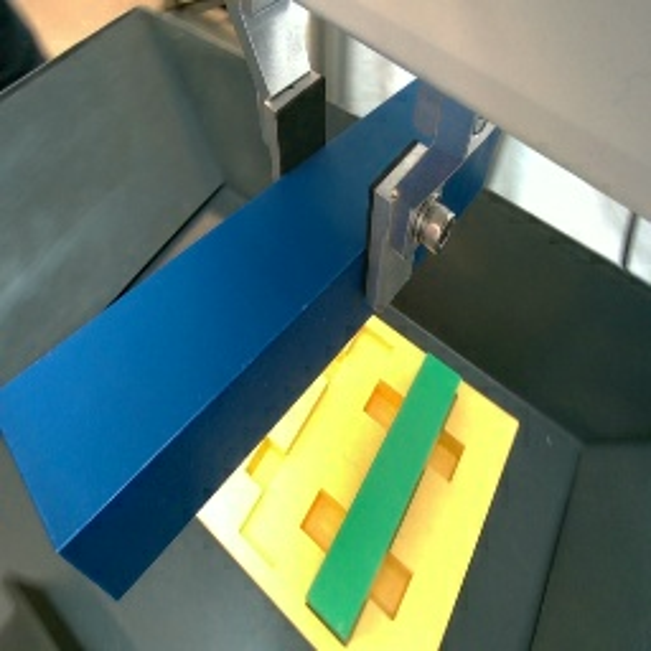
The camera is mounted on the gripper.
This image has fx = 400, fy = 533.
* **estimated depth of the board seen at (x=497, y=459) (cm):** 36.8
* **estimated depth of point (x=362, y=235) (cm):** 13.7
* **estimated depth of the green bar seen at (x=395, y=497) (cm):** 32.7
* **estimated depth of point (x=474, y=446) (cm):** 37.4
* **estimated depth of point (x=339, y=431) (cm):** 38.5
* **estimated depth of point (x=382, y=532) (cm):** 31.5
